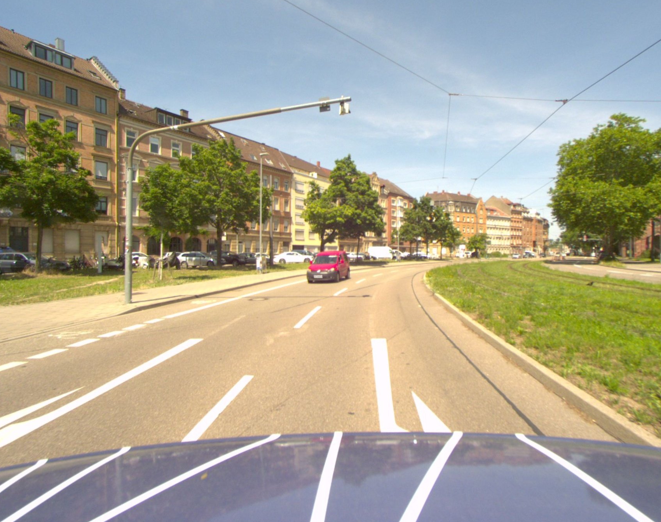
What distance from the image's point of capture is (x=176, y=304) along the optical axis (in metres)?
12.6

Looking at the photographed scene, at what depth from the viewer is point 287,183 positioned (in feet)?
193

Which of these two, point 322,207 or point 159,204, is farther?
point 322,207

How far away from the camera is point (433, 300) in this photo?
11741mm

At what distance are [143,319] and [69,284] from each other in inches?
410

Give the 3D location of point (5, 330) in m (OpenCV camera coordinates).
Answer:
(-7.30, 1.56, 8.19)

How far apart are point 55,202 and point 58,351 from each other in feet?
55.8

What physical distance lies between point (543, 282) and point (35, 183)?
2575cm

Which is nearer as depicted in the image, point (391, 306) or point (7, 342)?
point (7, 342)

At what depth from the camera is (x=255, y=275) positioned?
24432 mm

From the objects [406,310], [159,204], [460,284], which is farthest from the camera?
[159,204]

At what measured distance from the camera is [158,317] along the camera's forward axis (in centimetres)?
996

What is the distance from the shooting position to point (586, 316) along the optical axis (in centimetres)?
829

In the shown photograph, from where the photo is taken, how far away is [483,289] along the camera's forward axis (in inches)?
541

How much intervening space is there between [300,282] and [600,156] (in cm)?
4012

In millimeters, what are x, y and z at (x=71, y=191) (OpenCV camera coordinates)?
(-13761, -3731, 19178)

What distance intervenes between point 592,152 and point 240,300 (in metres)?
52.4

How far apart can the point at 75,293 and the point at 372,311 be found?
40.2ft

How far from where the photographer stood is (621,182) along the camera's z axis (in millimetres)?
38311

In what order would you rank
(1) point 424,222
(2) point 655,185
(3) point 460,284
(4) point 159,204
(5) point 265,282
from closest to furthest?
(3) point 460,284
(4) point 159,204
(5) point 265,282
(2) point 655,185
(1) point 424,222

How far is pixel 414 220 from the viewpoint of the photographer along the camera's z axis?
59307 mm

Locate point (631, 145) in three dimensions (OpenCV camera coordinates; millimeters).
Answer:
(33650, -12936, 38405)
